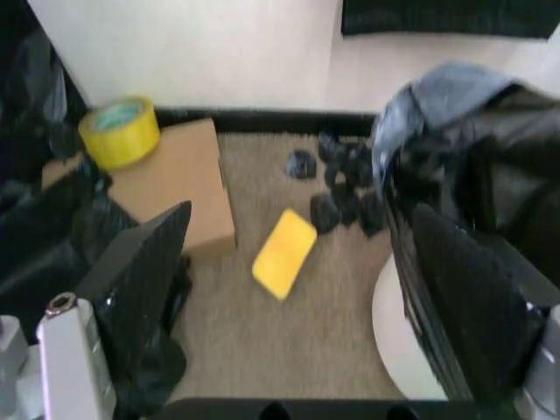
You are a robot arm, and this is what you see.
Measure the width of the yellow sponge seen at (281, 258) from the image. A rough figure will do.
Around 7 cm.
